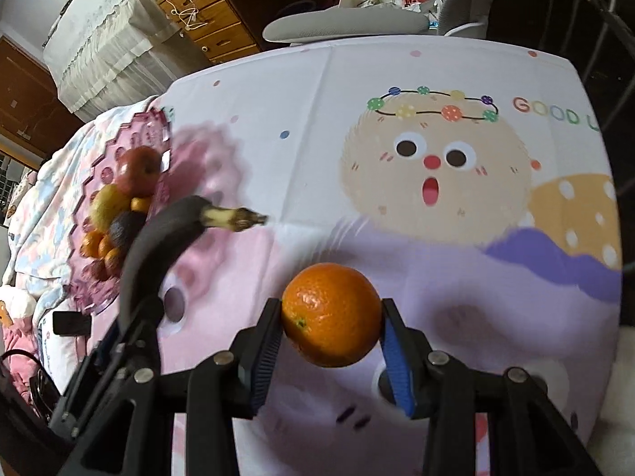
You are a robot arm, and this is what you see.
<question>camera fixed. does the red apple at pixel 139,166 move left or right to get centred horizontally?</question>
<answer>Right</answer>
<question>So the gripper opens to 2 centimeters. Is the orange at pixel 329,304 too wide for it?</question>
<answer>Yes</answer>
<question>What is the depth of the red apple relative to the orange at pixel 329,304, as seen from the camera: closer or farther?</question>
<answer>Farther</answer>
